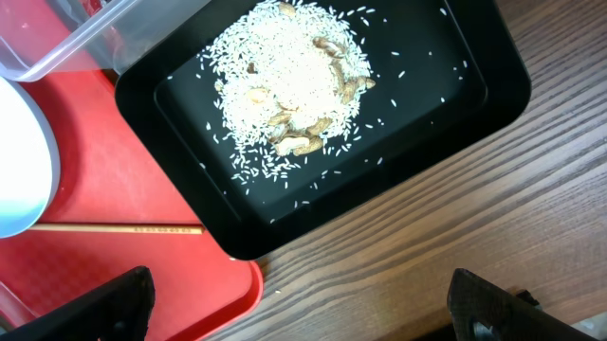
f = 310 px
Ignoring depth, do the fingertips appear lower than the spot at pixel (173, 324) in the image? No
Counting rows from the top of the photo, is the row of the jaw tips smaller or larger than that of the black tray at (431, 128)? Larger
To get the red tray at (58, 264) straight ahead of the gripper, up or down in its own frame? Down
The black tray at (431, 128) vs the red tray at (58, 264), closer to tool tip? The black tray
